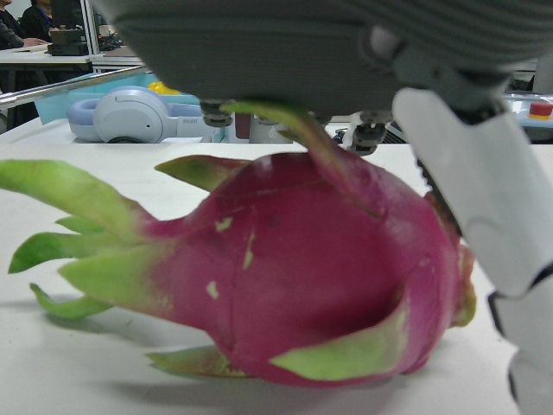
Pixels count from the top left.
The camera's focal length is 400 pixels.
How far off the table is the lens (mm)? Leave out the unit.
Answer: 153
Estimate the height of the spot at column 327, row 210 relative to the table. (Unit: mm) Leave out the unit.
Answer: 85
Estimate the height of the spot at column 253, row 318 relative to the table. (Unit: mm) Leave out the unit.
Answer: 51
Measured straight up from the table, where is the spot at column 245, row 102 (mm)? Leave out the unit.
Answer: 130
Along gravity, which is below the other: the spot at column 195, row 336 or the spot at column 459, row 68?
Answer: spot at column 195, row 336
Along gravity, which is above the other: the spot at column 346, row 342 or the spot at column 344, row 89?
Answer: spot at column 344, row 89
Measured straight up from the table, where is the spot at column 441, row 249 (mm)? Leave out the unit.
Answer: 68
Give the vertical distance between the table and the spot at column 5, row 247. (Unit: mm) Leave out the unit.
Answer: 0
